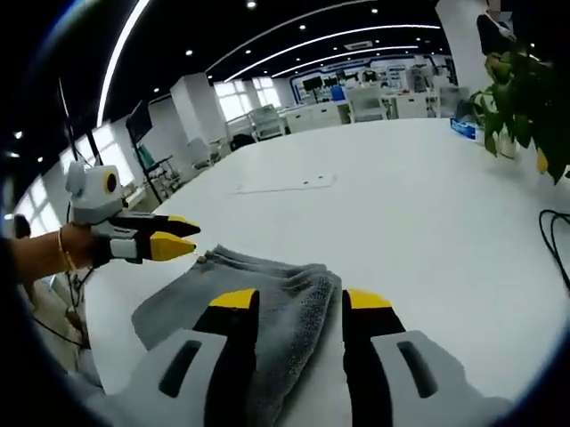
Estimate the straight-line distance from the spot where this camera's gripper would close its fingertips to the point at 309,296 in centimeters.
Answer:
3.0

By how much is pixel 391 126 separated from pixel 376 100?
2010mm

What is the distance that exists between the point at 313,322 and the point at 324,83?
5.737 metres

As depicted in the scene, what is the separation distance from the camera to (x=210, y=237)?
0.342 m

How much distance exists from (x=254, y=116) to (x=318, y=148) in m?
2.670

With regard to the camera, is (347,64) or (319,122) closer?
(319,122)

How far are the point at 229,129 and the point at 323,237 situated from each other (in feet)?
11.010

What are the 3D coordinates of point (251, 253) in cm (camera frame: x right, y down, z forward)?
(-6.4, 6.8, 26.9)

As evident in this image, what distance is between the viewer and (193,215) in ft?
1.524

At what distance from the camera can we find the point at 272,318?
0.146 meters

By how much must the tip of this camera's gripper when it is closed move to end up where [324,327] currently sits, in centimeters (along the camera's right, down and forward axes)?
(1.7, 5.7, 1.9)

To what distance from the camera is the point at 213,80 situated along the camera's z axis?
14.097 feet

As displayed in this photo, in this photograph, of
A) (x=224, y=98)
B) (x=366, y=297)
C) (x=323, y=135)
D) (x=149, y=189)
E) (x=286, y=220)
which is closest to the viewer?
(x=366, y=297)

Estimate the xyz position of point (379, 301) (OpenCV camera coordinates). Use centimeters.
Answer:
(4.6, 5.0, 8.4)

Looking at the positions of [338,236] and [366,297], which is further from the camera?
[338,236]

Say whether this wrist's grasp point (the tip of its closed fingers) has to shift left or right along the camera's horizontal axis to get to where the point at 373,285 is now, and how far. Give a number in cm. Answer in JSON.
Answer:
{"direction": "right", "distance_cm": 7.0}

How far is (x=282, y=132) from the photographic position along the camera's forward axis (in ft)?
9.170

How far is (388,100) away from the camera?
1974mm

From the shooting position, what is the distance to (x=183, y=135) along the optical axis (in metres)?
4.156

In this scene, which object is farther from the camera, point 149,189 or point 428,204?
point 149,189

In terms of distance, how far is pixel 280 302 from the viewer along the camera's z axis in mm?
149

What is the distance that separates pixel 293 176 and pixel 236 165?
1.314ft

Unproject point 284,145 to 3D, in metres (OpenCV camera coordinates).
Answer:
(-0.043, -0.274, 0.797)

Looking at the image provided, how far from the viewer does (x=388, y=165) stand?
0.368 m

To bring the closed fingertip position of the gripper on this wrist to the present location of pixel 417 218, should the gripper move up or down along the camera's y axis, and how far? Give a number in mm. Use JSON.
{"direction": "up", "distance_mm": 40}

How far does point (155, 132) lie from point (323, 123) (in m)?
4.126

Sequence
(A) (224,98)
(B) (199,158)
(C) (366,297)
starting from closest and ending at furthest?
(C) (366,297) < (B) (199,158) < (A) (224,98)
